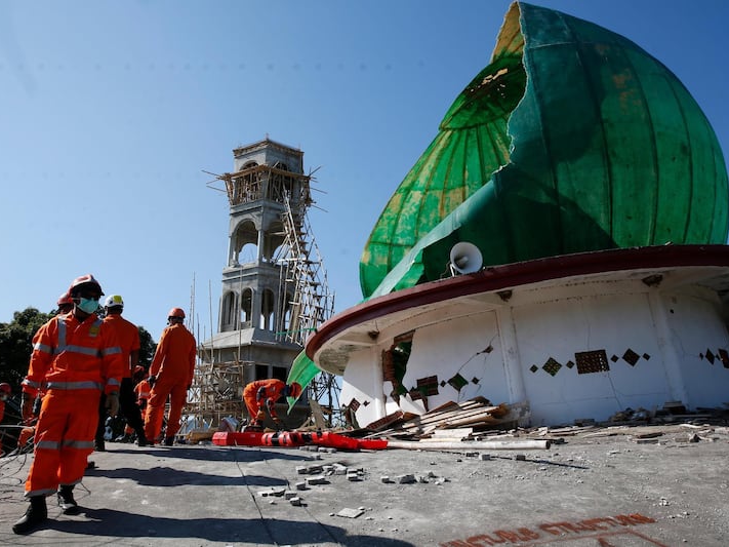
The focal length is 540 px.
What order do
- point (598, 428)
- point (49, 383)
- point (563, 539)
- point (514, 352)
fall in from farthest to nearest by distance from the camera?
point (514, 352), point (598, 428), point (49, 383), point (563, 539)

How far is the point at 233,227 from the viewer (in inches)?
1656

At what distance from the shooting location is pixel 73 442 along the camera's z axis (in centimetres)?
412

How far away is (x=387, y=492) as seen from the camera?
4547 millimetres

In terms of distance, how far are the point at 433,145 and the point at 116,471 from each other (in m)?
13.6

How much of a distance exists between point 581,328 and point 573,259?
1.46 meters

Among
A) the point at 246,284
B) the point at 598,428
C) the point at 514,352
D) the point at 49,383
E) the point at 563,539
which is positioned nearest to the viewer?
the point at 563,539

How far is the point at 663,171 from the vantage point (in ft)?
34.8

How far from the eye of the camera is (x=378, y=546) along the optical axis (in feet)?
10.4

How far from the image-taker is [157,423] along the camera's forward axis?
8.16m

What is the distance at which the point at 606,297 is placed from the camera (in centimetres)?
998

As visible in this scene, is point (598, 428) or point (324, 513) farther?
point (598, 428)

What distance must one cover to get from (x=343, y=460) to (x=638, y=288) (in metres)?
6.62

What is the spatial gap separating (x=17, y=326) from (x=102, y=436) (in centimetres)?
2511

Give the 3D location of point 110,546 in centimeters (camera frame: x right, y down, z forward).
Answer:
(-153, 164, 323)

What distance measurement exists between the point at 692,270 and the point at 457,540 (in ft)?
26.9

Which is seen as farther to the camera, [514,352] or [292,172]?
[292,172]

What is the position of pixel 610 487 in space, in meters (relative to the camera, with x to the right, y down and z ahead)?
(2.08, 1.81, 4.64)

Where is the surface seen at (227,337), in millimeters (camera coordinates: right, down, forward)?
(-9498, 4393, 37410)

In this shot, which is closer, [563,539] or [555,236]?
[563,539]

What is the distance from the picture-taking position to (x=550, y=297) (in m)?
10.2

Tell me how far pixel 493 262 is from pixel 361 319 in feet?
9.71

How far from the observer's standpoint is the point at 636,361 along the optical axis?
958cm
